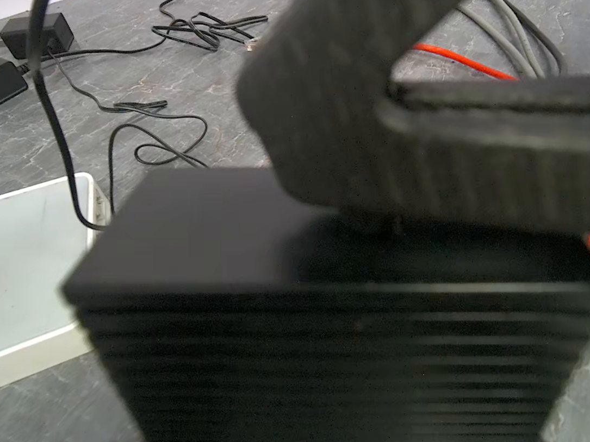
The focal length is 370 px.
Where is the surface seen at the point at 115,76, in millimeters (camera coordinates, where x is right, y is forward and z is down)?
(-166, 355, -128)

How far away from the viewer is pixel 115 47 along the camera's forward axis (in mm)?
390

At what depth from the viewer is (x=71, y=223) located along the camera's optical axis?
0.718ft

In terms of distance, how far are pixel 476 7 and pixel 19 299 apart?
0.464m

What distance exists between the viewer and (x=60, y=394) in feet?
0.609

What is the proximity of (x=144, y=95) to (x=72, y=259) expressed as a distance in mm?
176

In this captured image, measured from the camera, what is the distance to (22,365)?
0.185m

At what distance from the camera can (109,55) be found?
0.383 metres

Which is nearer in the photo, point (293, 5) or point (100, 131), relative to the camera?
point (293, 5)

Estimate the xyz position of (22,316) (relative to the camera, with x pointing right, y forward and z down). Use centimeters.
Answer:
(-12.4, 18.7, 4.0)

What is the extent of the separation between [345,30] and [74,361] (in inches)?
8.32

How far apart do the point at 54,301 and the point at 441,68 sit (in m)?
0.324

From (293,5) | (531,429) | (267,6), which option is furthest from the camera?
(267,6)

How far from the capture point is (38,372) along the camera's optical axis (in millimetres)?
193

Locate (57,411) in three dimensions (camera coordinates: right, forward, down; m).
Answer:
(-0.104, 0.182, 0.078)

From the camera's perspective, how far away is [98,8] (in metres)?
0.455

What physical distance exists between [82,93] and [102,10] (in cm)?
17.9

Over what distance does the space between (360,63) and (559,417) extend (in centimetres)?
18.6

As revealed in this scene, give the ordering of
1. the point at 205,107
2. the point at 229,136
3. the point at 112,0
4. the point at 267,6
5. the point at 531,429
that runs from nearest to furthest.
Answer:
the point at 531,429
the point at 229,136
the point at 205,107
the point at 267,6
the point at 112,0

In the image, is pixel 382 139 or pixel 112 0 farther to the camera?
pixel 112 0

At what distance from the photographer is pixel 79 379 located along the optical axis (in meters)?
0.189

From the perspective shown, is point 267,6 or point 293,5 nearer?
point 293,5

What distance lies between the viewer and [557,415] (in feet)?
0.502
